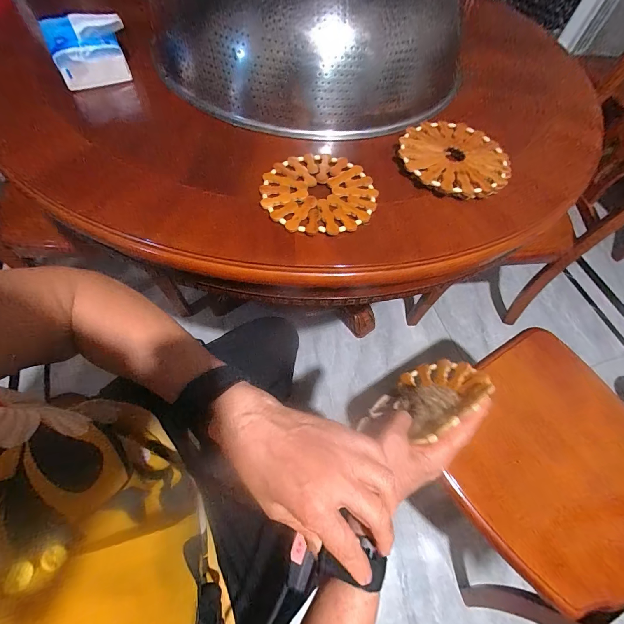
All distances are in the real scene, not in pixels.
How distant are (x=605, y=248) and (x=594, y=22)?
977 millimetres

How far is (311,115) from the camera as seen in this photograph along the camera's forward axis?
0.501 metres

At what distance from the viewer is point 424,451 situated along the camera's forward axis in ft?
1.020

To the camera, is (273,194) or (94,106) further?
(94,106)

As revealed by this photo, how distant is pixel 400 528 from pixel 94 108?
3.940ft

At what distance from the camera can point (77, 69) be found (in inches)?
20.06

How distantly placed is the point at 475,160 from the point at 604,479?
65.0 centimetres

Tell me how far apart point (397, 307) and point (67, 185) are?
3.196 feet

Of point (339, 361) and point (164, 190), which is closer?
point (164, 190)

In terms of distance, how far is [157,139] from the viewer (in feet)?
2.014

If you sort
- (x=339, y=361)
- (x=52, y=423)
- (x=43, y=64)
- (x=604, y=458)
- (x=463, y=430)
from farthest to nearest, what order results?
(x=339, y=361) → (x=604, y=458) → (x=43, y=64) → (x=463, y=430) → (x=52, y=423)

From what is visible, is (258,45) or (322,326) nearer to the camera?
(258,45)

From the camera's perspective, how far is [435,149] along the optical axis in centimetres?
49.8

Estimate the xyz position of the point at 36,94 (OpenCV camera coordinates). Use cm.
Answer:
(-49.0, -38.6, 57.4)

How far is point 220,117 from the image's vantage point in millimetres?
539

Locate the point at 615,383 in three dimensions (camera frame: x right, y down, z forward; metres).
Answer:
(1.059, 0.251, 1.126)

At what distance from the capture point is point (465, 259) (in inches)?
17.48

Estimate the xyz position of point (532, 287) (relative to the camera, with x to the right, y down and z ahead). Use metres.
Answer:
(0.721, -0.080, 1.055)

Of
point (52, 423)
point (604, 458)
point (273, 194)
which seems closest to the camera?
point (52, 423)

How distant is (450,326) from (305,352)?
53.6 centimetres

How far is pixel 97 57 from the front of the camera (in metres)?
0.512

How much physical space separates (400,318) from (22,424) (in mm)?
1047

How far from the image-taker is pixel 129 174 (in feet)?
2.316
